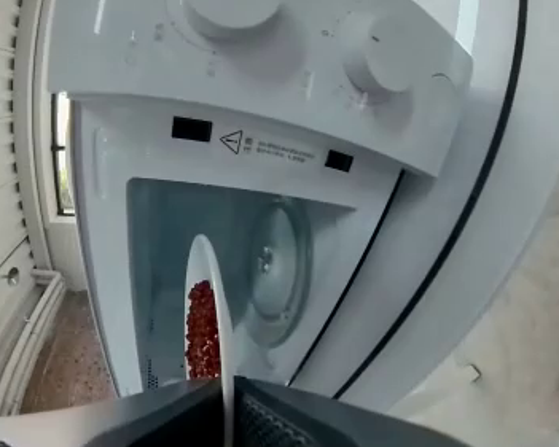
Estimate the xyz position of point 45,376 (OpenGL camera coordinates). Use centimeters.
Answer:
(-256.3, -162.7, -154.3)

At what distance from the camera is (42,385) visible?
1434mm

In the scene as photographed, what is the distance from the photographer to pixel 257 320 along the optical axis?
1.223 feet

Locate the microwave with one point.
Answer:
[140, 34]

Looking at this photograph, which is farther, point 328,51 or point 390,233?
point 390,233

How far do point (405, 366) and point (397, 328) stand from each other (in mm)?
38

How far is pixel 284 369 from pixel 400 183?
0.280 metres

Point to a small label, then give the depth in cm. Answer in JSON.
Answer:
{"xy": [274, 147], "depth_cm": 15.9}

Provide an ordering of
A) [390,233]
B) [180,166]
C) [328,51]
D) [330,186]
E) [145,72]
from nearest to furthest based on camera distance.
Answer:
[145,72] → [328,51] → [180,166] → [330,186] → [390,233]

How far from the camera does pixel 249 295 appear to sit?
42.1 centimetres

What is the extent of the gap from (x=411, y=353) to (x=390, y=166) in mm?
168

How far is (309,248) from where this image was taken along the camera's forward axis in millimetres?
269

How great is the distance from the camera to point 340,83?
124 mm

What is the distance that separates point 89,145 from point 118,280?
4.11 inches

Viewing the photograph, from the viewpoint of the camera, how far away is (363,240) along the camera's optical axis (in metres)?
0.233

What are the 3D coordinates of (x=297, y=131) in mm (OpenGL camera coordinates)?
(12, 60, -158)

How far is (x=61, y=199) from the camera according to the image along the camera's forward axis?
2604 mm

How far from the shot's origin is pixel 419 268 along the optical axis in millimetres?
204

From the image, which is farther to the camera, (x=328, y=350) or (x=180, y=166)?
(x=328, y=350)
